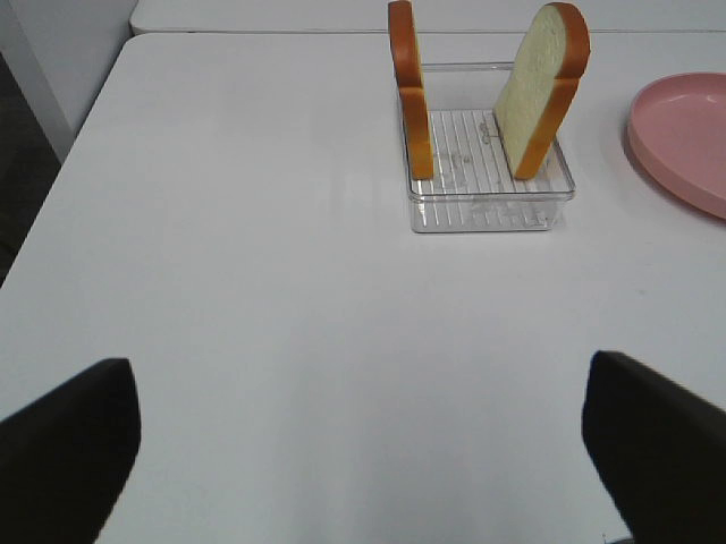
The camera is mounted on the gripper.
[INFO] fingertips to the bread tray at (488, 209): 35.5 cm
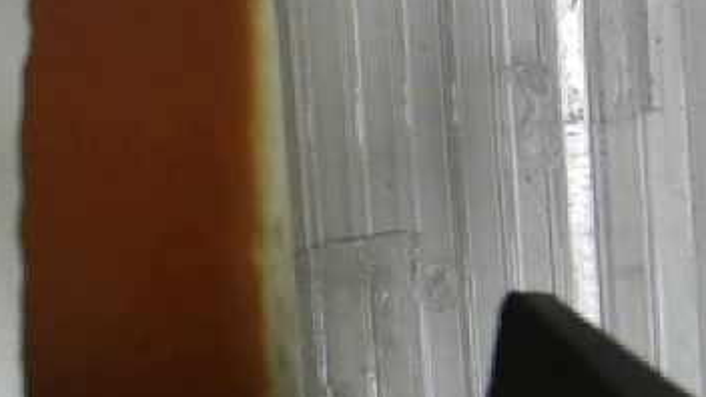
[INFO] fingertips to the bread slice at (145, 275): 4.8 cm
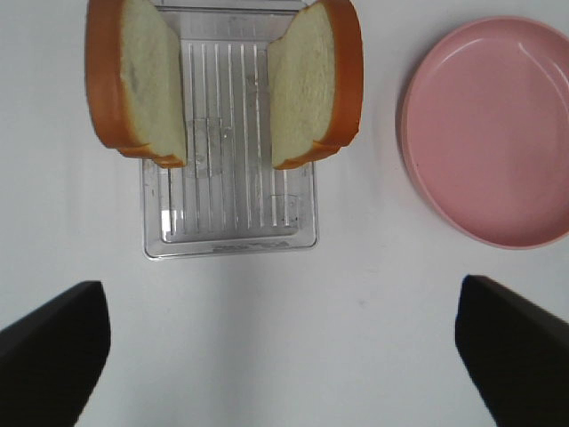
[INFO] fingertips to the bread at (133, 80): 18.4 cm
